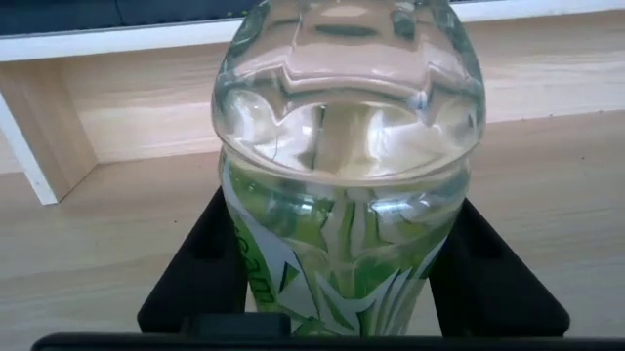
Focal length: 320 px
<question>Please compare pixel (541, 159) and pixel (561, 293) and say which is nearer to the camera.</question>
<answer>pixel (561, 293)</answer>
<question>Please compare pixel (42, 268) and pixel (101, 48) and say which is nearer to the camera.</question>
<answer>pixel (42, 268)</answer>
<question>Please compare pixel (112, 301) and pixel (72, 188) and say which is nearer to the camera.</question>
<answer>pixel (112, 301)</answer>
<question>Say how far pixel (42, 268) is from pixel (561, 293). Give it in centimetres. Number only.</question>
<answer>39.6</answer>
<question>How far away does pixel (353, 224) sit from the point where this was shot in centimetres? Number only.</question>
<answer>7.3</answer>
